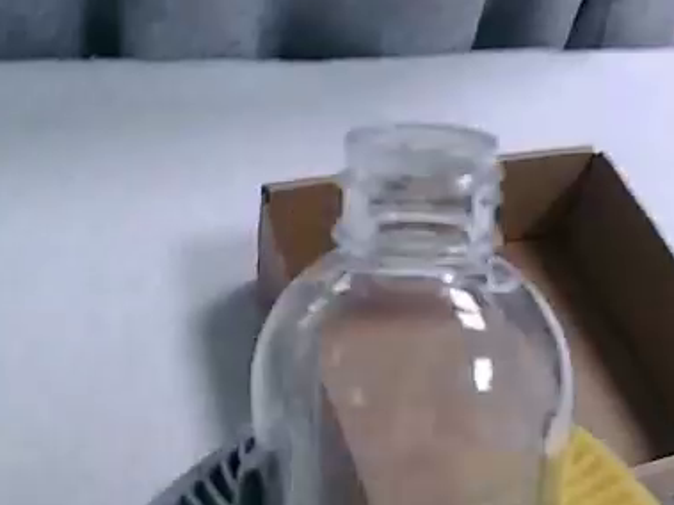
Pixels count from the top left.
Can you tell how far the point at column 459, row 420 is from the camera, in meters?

about 0.099 meters

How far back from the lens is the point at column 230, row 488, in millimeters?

about 110 millimeters

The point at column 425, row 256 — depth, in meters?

about 0.100 meters

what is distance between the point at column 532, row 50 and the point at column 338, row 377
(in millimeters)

about 468 millimeters

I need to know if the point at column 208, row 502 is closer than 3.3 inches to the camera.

no

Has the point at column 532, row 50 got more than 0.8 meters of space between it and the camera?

no

